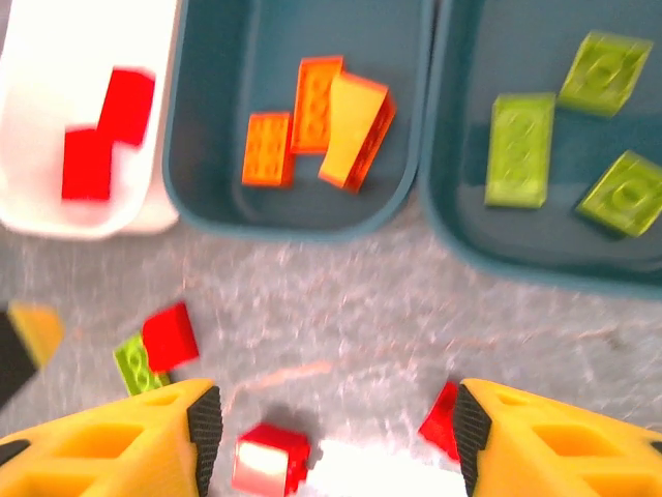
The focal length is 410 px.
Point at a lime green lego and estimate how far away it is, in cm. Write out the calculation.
Location: (607, 66)
Edges: (575, 59), (634, 85)
Apparent span = √((634 − 575)² + (85 − 59)²) = 64 px
True span ≈ 3.3 cm
Distance from the camera = focal length × true span ÷ apparent span = 410 × 3.3 ÷ 64 = 21.1 cm
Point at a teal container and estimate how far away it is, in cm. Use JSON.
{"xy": [242, 49], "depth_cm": 31.6}
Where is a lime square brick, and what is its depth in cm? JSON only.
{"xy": [624, 201], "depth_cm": 21.6}
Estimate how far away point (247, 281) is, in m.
0.31
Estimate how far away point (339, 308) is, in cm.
28.2
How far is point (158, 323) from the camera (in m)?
0.31
